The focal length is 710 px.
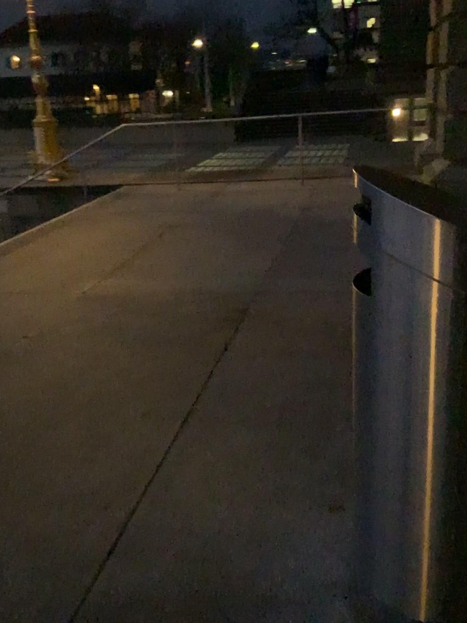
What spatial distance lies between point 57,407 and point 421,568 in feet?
7.03

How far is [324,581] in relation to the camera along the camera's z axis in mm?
2237

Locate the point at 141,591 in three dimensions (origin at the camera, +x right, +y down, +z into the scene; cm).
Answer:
(-29, 88, 222)

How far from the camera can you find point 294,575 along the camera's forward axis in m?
2.27

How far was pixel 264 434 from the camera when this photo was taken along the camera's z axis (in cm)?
317

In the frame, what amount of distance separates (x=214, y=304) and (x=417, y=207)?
3.38 meters

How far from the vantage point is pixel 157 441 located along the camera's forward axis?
316 cm

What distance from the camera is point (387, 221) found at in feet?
5.57

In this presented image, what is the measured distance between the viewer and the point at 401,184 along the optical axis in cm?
174

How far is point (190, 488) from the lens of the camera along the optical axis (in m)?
2.78

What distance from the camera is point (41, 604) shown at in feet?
7.18

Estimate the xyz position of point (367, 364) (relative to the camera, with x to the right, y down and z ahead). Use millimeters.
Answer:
(346, 138, 1850)

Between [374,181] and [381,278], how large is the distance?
0.78 ft

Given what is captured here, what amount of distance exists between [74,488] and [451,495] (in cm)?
157

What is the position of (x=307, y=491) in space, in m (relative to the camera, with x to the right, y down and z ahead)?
(0.28, 0.69, 2.72)

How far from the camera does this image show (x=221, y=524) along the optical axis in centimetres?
254
